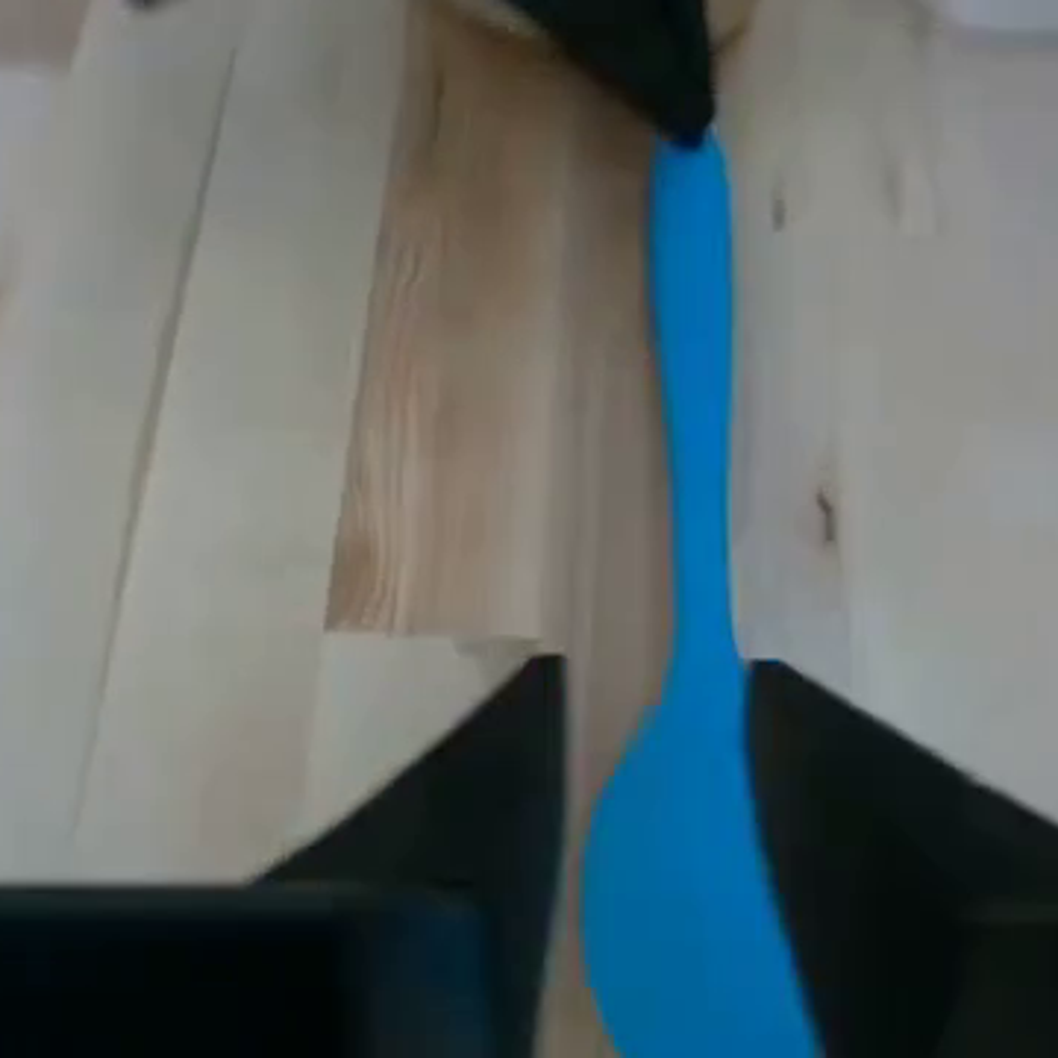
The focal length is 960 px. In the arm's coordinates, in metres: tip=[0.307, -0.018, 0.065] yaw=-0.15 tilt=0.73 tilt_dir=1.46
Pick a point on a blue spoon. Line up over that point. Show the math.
Blue spoon: pixel (656, 883)
Spot straight below the gripper: (637, 777)
Offset right in the image ≈ 0.003 m
Offset up in the image ≈ -0.019 m
Image right, in the arm's axes = (cos(yaw), sin(yaw)) = (cos(-0.15), sin(-0.15)) = (0.989, -0.149)
Image up, in the arm's axes = (-sin(yaw), cos(yaw)) = (0.149, 0.989)
Move = offset right * image right + offset up * image up = 0.003 * (0.989, -0.149) + (-0.019) * (0.149, 0.989) = (0.000, -0.019) m
Goal = tip + move = (0.307, -0.018) + (0.000, -0.019) = (0.307, -0.037) m
Distance to move = sqrt(0.000^2 + (-0.019)^2) = 0.019 m
Lined up to begin with (within 0.02 m)? 0.019 < 0.02, so yes
